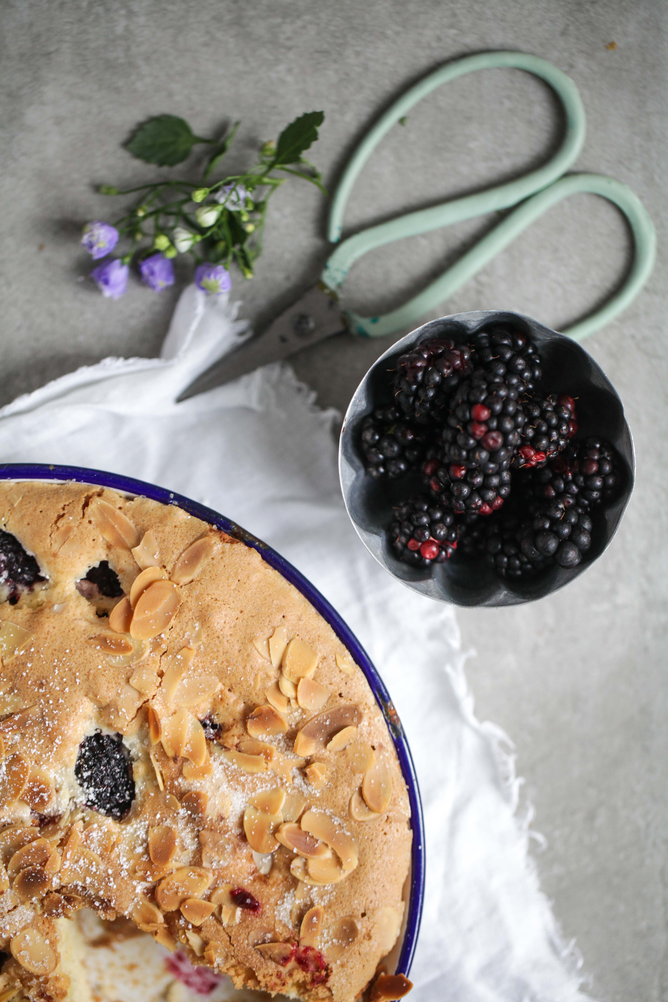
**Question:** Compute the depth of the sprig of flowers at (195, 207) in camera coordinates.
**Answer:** Looks like 0.277 meters.

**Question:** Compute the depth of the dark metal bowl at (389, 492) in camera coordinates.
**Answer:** Looks like 0.253 meters.

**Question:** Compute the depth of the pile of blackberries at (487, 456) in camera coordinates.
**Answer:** Looks like 0.210 meters.

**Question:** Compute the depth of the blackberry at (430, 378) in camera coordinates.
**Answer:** Looks like 0.216 meters.

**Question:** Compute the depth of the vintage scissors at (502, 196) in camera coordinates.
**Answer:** Looks like 0.276 meters.

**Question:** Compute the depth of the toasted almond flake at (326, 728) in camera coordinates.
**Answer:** Looks like 0.224 meters.

